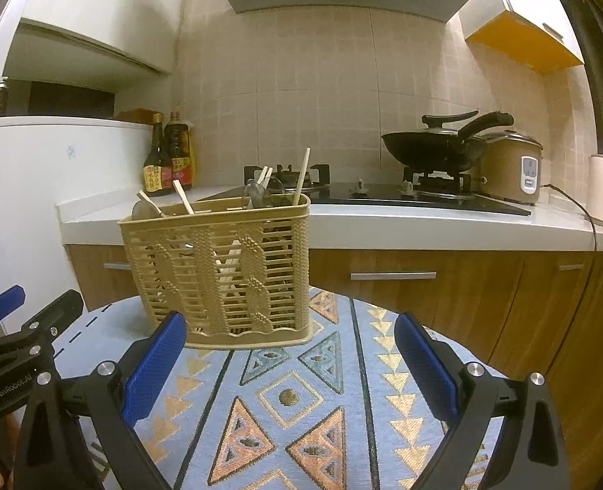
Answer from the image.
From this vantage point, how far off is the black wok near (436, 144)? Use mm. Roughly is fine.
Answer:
512
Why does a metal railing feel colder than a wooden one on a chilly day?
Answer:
Metal conducts heat away from your hand faster than wood does.
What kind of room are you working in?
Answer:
A kitchen
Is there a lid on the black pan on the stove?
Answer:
Yes, there is.
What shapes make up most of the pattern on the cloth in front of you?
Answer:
Mostly triangles
